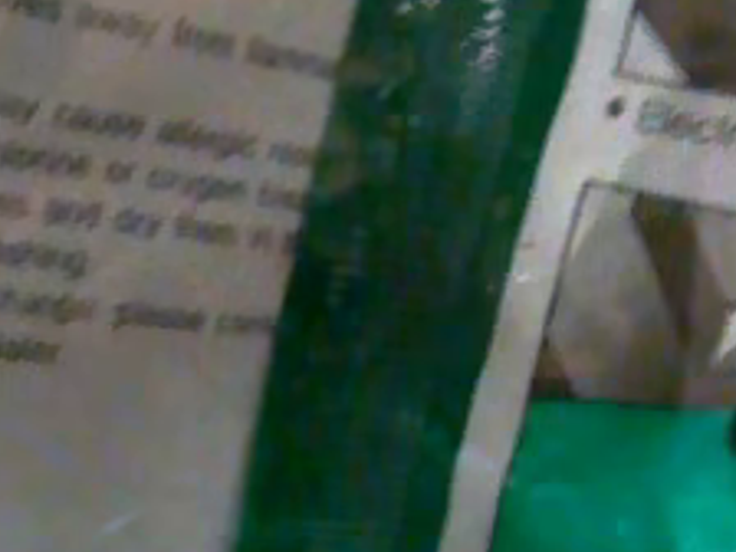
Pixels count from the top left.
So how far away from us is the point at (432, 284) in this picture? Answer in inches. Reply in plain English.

The range from the camera to the point at (432, 284) is 3.8 inches.

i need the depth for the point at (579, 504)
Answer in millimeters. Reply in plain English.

Seen from the camera, the point at (579, 504) lies at a depth of 102 millimeters.

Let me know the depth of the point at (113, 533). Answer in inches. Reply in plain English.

Seen from the camera, the point at (113, 533) lies at a depth of 3.5 inches.

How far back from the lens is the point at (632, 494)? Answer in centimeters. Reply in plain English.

From the lens, the point at (632, 494) is about 10.3 centimeters away.

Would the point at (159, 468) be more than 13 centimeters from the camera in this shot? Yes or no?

no

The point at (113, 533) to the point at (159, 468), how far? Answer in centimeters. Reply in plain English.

The vector from the point at (113, 533) to the point at (159, 468) has a length of 0.7 centimeters.

